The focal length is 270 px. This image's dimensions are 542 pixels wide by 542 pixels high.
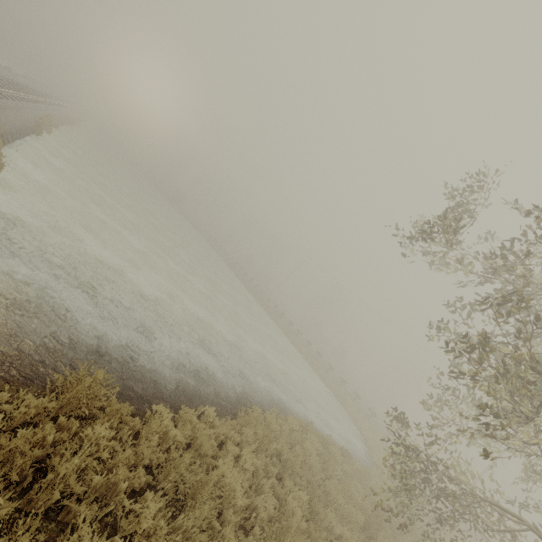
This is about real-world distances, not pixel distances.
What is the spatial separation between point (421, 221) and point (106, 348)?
32.0ft

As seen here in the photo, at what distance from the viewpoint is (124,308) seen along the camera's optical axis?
8.92m

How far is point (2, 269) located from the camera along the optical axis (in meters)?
6.18

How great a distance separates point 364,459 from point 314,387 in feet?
21.6

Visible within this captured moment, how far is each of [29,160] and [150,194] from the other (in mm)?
31182

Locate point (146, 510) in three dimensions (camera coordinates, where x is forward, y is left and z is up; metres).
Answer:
(3.67, 1.69, -3.24)

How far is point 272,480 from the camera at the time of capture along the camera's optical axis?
6.55 m

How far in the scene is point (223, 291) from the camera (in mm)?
25516

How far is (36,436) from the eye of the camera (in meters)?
3.38

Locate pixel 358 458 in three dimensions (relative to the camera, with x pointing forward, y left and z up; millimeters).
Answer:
(14875, -4811, -10296)

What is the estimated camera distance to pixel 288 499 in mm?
6207

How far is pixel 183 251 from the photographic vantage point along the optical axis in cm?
2664

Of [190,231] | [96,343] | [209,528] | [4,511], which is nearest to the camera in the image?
[4,511]

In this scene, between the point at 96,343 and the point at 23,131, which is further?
the point at 23,131

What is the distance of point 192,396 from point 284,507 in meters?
3.48

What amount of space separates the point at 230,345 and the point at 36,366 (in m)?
9.84

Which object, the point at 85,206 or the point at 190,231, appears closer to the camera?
the point at 85,206

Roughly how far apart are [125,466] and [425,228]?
9.53 m

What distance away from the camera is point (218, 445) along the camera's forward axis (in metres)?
6.78

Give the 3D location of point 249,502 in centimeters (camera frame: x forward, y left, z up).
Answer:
(543, 43, -464)

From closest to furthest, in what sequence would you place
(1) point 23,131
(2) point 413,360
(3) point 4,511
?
1. (3) point 4,511
2. (1) point 23,131
3. (2) point 413,360

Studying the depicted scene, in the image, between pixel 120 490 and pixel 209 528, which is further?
pixel 209 528
